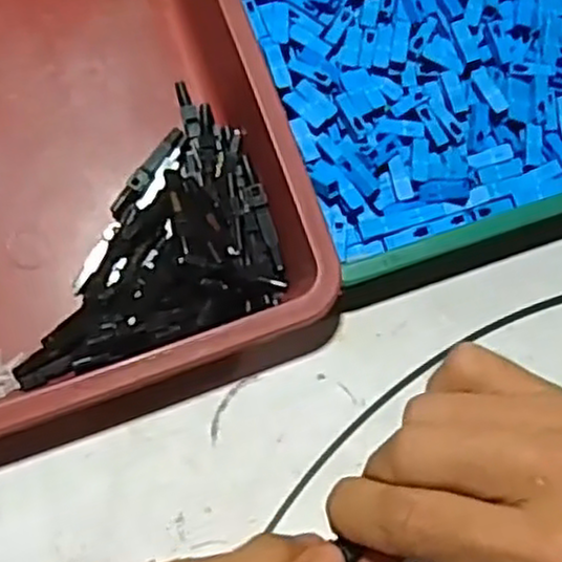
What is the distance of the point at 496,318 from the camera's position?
1.253ft

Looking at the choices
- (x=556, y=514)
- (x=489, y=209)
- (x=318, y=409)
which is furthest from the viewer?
(x=489, y=209)

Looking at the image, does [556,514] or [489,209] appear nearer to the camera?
[556,514]

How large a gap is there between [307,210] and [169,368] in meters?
0.096

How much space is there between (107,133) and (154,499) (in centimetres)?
19.1

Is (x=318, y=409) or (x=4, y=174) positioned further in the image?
(x=4, y=174)

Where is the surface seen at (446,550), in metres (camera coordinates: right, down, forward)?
(0.043, 0.070, 0.199)

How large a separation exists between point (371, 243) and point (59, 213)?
160 mm

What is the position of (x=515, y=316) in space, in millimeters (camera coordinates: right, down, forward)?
(119, 18, 383)

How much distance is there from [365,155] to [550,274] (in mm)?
115

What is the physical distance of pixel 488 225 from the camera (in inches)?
15.31

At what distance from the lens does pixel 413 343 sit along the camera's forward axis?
376 mm

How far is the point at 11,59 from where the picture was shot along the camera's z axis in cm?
41.6

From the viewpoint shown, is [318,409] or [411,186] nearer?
[318,409]

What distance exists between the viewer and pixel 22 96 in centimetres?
41.1

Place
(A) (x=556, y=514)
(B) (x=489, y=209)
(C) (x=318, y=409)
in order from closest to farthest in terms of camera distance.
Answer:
(A) (x=556, y=514), (C) (x=318, y=409), (B) (x=489, y=209)

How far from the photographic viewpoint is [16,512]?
335 mm

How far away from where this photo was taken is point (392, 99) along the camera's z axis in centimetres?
42.0

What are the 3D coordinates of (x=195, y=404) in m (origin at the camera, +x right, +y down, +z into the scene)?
(-0.039, 0.057, 0.362)

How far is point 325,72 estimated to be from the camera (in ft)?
1.352

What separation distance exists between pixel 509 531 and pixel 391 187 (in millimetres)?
242

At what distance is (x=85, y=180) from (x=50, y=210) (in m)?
0.023

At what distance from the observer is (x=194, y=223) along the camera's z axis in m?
0.382
